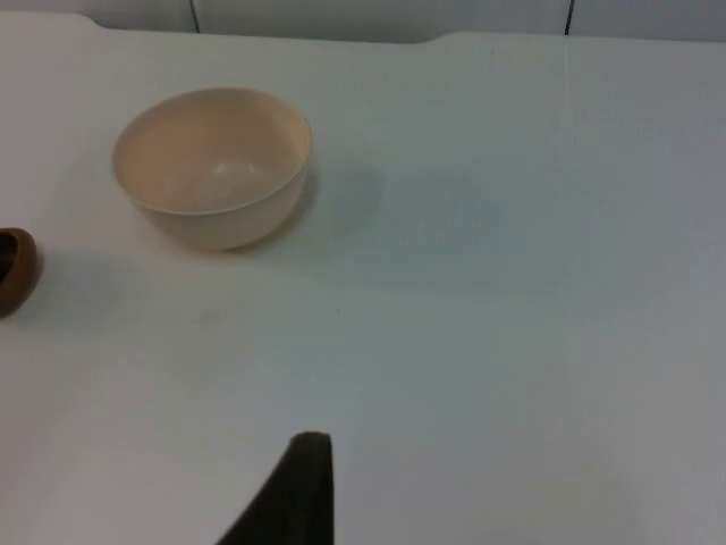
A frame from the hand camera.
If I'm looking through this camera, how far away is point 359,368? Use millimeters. 463 millimeters.
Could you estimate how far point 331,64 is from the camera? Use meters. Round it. 0.70 meters.
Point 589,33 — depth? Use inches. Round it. 28 inches.
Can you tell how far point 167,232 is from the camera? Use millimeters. 509 millimeters.
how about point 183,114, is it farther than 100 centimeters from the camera No.
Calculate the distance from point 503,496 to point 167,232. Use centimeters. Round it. 30 centimeters.
